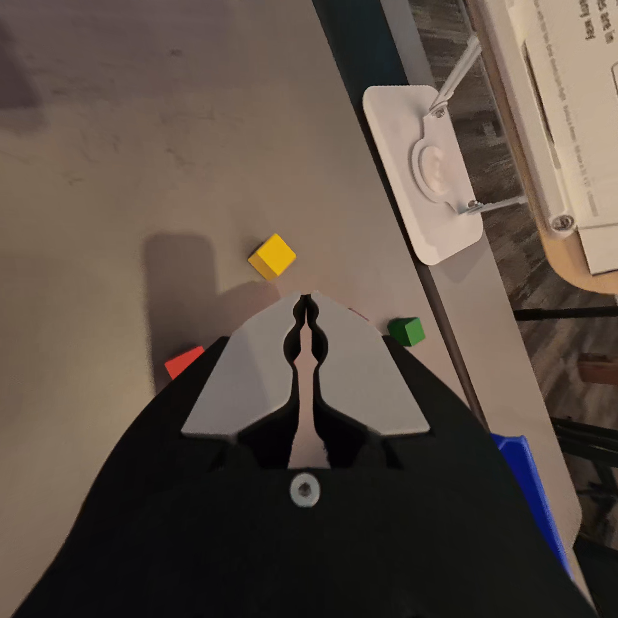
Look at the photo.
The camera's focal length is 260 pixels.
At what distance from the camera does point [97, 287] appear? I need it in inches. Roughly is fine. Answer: roughly 7 inches
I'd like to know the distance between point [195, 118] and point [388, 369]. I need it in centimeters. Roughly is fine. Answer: roughly 25 centimeters
